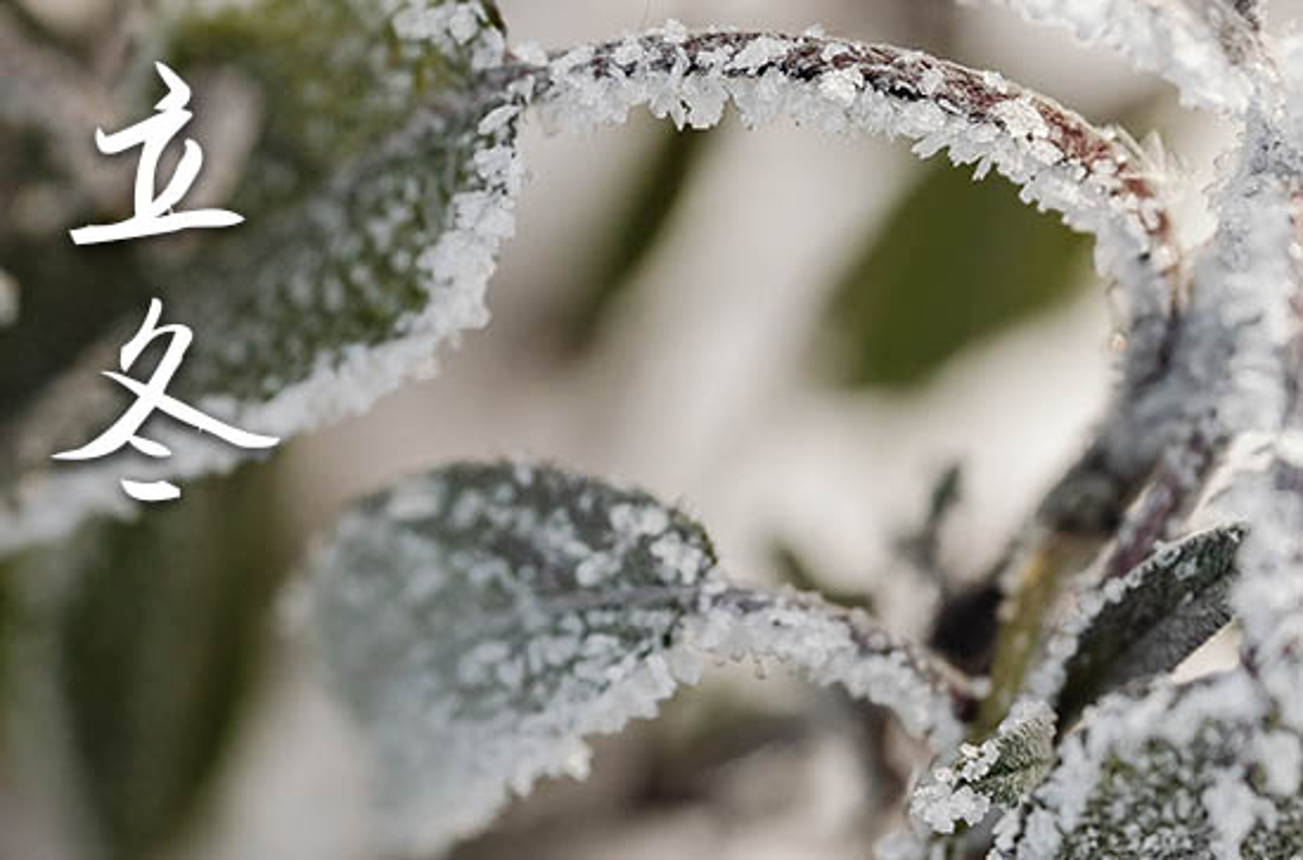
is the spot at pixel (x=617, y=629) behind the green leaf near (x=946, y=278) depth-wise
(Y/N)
N.

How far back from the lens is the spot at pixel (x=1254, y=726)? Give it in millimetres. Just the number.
111

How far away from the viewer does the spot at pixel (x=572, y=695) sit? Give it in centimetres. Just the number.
12.8

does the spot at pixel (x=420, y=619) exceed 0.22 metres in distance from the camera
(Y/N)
N.

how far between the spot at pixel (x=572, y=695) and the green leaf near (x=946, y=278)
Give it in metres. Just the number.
0.069

